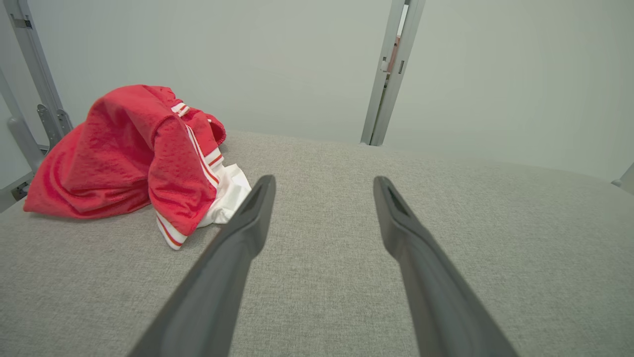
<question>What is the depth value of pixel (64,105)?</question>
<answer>About 72.9 centimetres from the camera.</answer>
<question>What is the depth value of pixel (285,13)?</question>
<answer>About 60.3 centimetres from the camera.</answer>
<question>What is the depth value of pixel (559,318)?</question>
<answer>About 20.5 centimetres from the camera.</answer>
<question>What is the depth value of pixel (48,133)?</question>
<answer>About 75.3 centimetres from the camera.</answer>
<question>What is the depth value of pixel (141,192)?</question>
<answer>About 25.0 centimetres from the camera.</answer>
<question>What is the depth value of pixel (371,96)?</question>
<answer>About 71.3 centimetres from the camera.</answer>
